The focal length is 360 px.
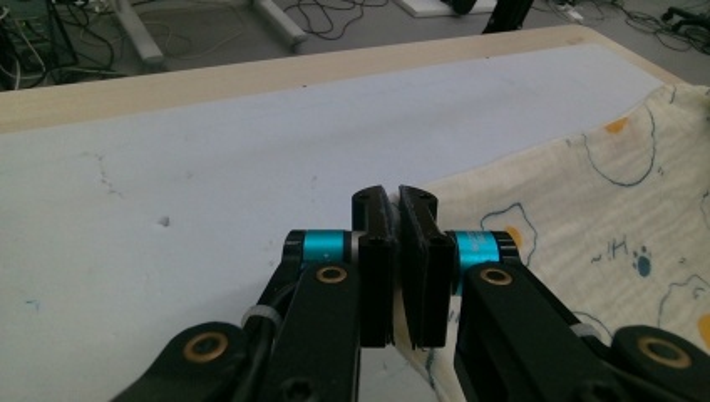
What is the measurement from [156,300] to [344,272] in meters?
0.125

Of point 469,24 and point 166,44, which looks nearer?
point 166,44

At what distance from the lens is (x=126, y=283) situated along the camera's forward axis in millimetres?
161

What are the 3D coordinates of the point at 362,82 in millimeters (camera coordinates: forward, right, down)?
(299, 6, -97)

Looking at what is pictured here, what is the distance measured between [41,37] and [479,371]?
1579 millimetres

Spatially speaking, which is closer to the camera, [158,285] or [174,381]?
[174,381]

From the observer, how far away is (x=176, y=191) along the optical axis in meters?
0.198

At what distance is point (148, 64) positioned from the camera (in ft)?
4.166

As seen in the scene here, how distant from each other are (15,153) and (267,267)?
15.4 cm

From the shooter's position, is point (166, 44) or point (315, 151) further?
point (166, 44)

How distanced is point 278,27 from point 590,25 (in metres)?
2.113

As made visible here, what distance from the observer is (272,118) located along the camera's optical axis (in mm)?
252

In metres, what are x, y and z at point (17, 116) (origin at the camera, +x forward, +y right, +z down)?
(0.221, -0.206, -0.052)

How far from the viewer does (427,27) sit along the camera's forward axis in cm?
194.0

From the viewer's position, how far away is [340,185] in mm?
222

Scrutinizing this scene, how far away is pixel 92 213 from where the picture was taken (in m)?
0.181

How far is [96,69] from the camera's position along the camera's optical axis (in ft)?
4.141
